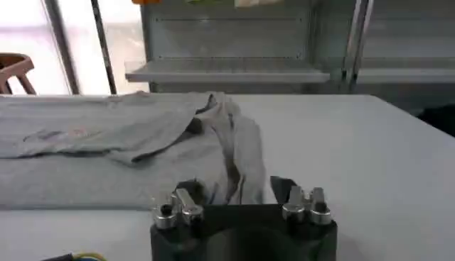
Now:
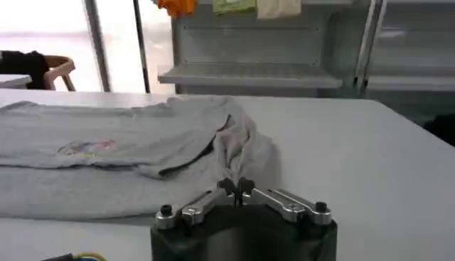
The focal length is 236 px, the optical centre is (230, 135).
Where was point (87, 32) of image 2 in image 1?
[46, 27]
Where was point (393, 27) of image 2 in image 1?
[379, 17]
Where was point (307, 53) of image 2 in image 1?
[291, 46]
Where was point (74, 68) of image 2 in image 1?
[32, 67]
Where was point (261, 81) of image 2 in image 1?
[242, 77]
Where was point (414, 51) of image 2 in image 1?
[400, 42]
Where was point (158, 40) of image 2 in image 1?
[127, 34]
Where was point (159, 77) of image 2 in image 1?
[128, 75]
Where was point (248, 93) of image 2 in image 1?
[229, 90]
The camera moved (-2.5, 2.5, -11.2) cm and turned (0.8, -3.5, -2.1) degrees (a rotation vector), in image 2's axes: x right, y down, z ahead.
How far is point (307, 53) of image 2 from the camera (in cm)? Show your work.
Match in image 1: (291, 46)
Lens distortion: small
Corrected for the turn = (291, 46) rotated by (-0.8, 3.5, 2.1) degrees = (310, 51)
Shift in x = 310 − 307 = 3 px, too small to triangulate
Depth ≈ 142.7 cm
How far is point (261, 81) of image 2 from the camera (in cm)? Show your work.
Match in image 1: (242, 77)
Lens distortion: small
Corrected for the turn = (242, 77) rotated by (-0.8, 3.5, 2.1) degrees = (259, 81)
Shift in x = 259 − 261 = -2 px, too small to triangulate
Depth ≈ 115.3 cm
